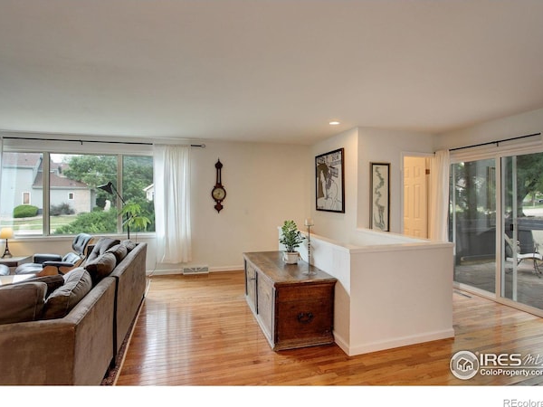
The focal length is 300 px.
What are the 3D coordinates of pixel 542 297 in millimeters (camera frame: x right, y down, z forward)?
(3191, 1102, 3502)

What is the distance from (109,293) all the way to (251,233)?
3.53 meters

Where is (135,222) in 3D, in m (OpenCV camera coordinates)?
(-2.21, 0.30, 4.84)

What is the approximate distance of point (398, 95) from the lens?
2974 millimetres

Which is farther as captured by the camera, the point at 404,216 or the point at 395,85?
the point at 404,216

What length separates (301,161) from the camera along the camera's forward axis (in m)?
5.93

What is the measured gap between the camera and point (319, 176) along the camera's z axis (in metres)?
5.39

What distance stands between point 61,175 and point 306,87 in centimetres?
445

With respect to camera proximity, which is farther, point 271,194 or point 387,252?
point 271,194

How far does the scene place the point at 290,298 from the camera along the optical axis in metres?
2.64

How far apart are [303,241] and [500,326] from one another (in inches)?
88.3

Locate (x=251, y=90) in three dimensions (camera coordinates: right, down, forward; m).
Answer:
(-0.20, -1.09, 2.86)

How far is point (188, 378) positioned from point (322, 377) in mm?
1007

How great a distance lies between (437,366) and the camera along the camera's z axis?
93.1 inches

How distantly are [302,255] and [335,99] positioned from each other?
1.77 m

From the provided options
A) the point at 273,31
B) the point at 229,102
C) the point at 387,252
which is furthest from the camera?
the point at 229,102

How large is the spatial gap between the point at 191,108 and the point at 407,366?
3.32 metres

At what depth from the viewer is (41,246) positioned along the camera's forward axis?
4805mm

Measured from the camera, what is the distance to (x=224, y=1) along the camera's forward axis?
1559 mm

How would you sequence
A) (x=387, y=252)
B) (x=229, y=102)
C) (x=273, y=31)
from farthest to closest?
(x=229, y=102)
(x=387, y=252)
(x=273, y=31)

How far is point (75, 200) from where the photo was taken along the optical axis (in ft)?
16.5

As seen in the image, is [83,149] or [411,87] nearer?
[411,87]

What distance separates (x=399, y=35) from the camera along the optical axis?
1.89m
